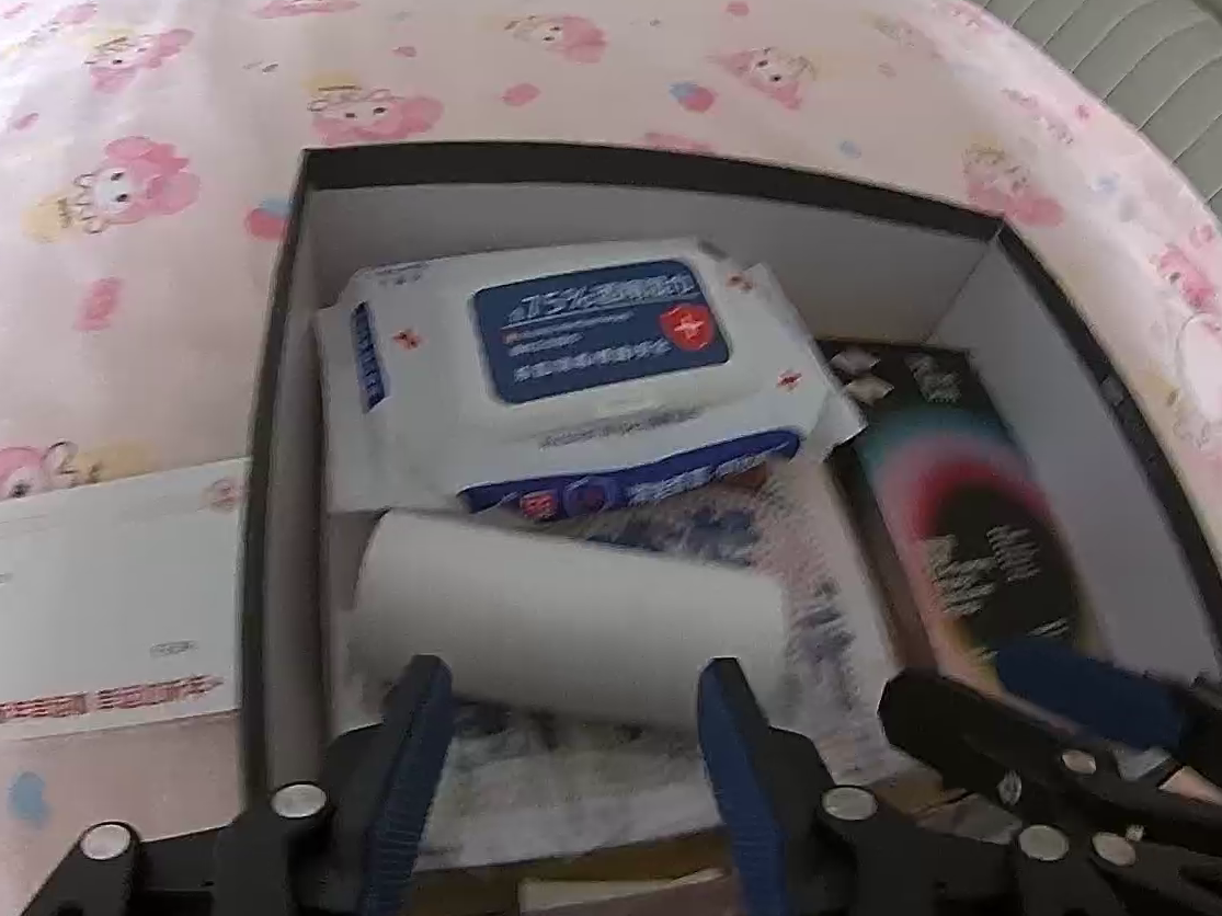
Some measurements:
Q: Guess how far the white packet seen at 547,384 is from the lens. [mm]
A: 191 millimeters
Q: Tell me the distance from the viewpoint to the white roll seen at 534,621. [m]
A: 0.148 meters
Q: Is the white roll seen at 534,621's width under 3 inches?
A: yes
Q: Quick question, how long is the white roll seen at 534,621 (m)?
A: 0.100 meters
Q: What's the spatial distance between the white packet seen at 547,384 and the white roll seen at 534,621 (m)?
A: 0.074 meters
